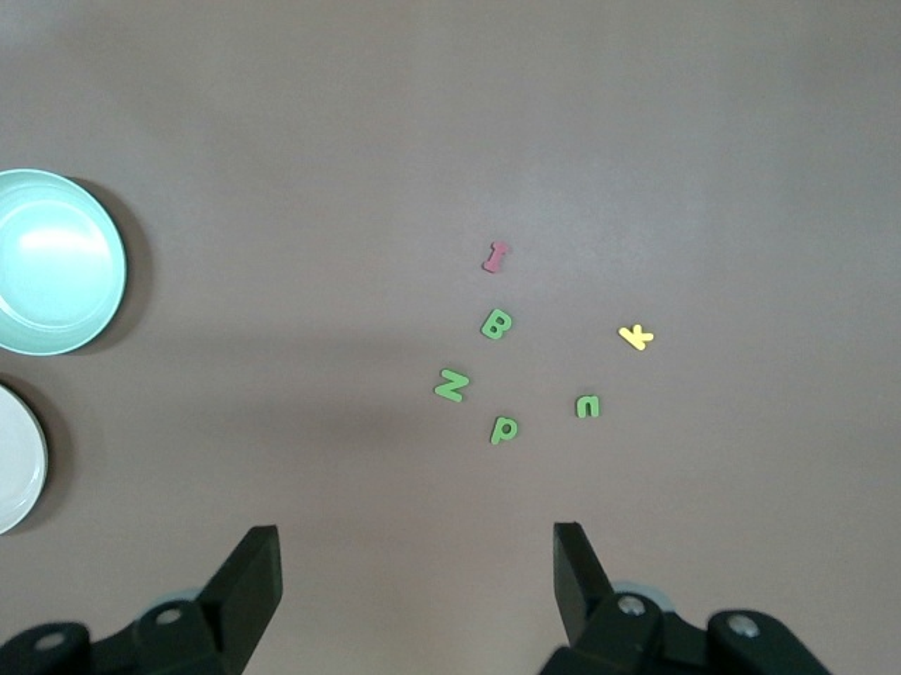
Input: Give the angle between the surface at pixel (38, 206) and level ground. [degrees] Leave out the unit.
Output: 5
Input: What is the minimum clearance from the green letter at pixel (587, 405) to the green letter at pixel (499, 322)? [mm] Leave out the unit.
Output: 110
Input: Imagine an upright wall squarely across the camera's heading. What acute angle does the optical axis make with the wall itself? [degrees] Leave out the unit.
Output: 7
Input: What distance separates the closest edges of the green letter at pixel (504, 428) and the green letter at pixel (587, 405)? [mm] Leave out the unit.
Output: 67
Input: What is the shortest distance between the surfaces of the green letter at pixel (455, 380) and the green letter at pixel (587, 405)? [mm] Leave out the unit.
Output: 121
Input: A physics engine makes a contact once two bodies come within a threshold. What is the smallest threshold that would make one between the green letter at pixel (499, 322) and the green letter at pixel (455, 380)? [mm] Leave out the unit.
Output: 51
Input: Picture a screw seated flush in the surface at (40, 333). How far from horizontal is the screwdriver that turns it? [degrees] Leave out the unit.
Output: 58
